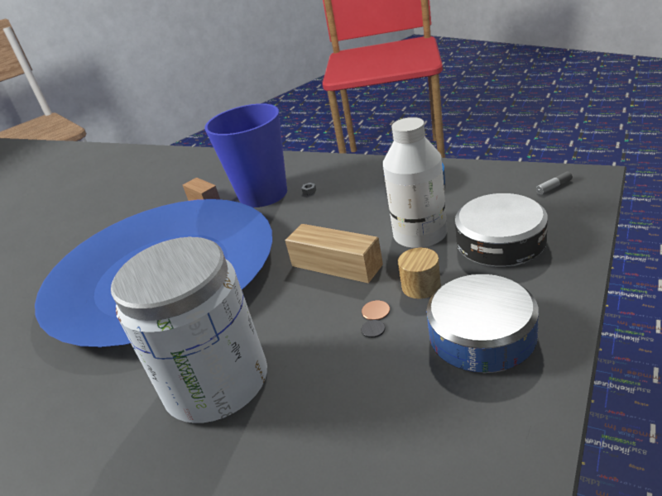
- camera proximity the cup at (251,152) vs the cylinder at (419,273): the cylinder
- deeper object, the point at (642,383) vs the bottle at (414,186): the point at (642,383)
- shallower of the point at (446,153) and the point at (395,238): the point at (395,238)
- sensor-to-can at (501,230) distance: 51.9 cm
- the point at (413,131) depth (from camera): 52.3 cm
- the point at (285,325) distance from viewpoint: 52.0 cm
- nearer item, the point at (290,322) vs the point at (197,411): the point at (197,411)
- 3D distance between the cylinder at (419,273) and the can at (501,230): 9.0 cm
